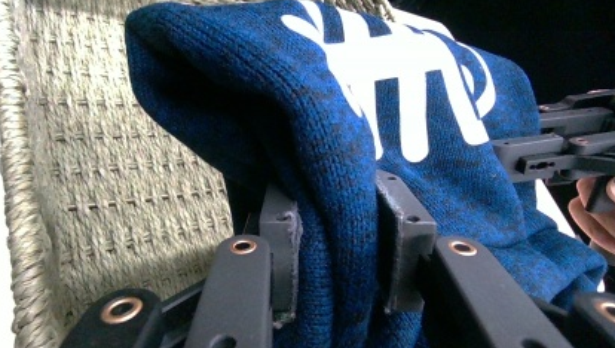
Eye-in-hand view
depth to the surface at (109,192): 0.207 m.
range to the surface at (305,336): 0.084 m.
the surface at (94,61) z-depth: 0.237 m.
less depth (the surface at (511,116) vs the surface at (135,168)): The surface at (511,116).
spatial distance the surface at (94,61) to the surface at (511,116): 0.285 m.
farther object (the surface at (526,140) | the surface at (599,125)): The surface at (599,125).
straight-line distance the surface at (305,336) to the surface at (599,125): 0.221 m.
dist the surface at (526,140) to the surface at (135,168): 0.239 m.
